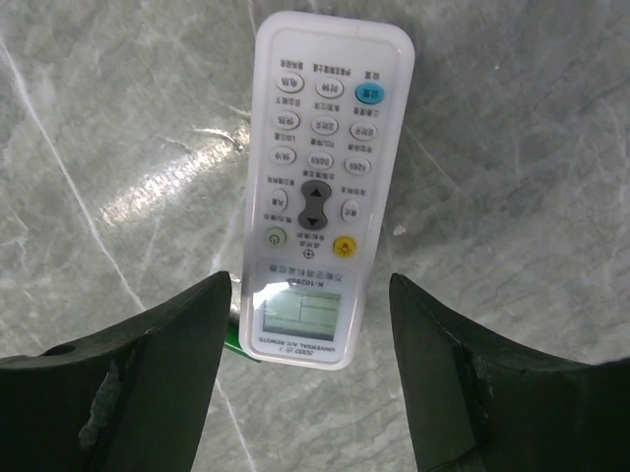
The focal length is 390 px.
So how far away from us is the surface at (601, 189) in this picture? 0.150 metres
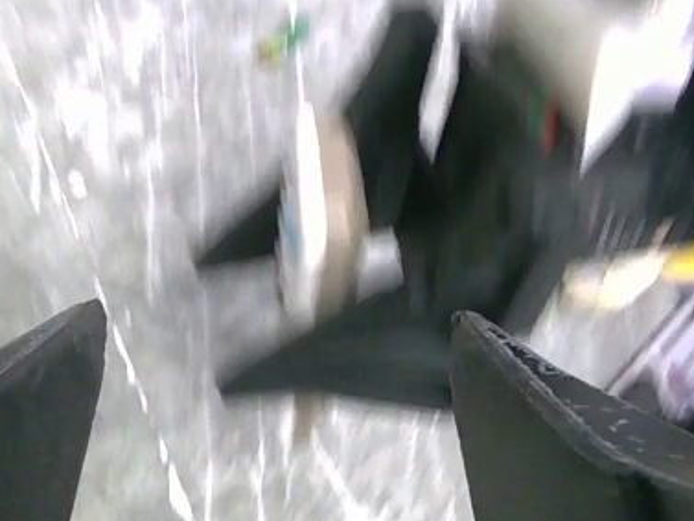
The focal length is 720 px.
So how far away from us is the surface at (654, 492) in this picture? 0.067 metres
